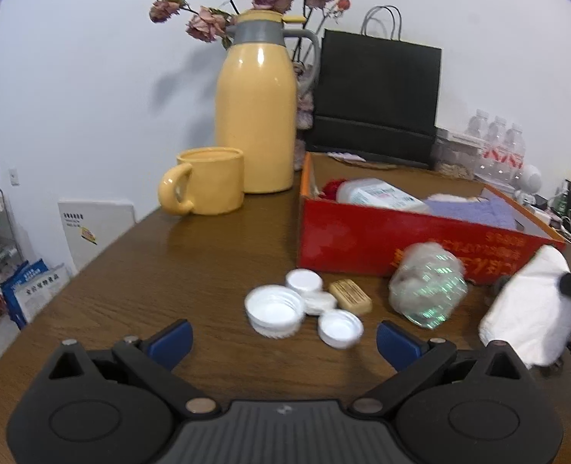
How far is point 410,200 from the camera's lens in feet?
0.844

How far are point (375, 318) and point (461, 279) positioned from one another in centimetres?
7.6

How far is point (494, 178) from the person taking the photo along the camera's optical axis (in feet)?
1.834

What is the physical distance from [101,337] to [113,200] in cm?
81.5

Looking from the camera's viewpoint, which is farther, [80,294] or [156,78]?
[156,78]

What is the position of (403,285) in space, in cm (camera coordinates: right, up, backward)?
(8.9, -3.9, -19.8)

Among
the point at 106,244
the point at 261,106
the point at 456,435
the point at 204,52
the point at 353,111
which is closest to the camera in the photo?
the point at 456,435

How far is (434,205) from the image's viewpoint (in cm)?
33.0

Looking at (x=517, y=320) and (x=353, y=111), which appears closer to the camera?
(x=517, y=320)

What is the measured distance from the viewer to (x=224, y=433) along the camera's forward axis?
4.6 cm

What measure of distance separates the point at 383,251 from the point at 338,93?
41.3 centimetres

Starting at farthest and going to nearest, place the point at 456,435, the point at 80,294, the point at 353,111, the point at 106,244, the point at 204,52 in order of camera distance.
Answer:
the point at 106,244, the point at 204,52, the point at 353,111, the point at 80,294, the point at 456,435

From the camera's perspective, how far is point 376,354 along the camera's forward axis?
172 mm

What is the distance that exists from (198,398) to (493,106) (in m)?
0.833

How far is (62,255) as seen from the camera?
3.214ft

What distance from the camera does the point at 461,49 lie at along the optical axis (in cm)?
50.0

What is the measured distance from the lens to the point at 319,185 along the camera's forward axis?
0.448m

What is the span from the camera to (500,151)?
1.782 ft

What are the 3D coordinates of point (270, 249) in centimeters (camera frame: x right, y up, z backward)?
(-1.6, -1.8, -29.7)

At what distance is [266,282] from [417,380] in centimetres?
18.6

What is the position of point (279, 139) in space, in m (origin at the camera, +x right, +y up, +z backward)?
(-0.010, 0.146, -0.434)

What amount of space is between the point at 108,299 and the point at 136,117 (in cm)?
69.4

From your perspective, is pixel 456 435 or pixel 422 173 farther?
pixel 422 173
